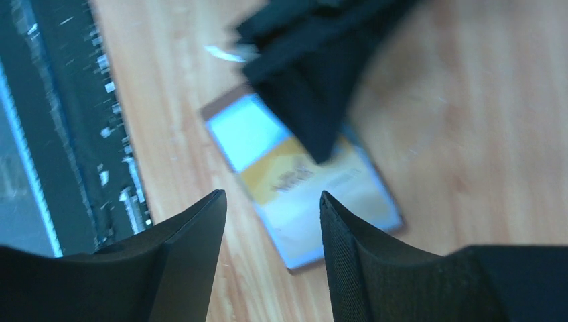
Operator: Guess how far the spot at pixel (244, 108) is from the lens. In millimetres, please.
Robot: That's 218 millimetres.
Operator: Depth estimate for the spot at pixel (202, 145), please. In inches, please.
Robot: Close to 9.7 inches.
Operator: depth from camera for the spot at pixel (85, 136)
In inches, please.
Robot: Around 10.8 inches.
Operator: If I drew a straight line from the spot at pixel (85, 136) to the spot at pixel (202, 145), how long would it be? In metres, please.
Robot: Best guess: 0.124 metres.
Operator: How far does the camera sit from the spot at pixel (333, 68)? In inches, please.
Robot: I'd estimate 5.8 inches.
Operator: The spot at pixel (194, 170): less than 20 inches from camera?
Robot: Yes
